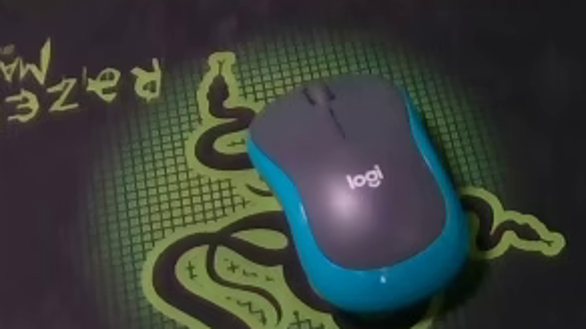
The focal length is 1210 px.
the green snake logo located at (223,275) camera range: 391 millimetres
the mouse located at (344,155) depth: 370 millimetres
the mouse located at (344,155) - width: 51 millimetres
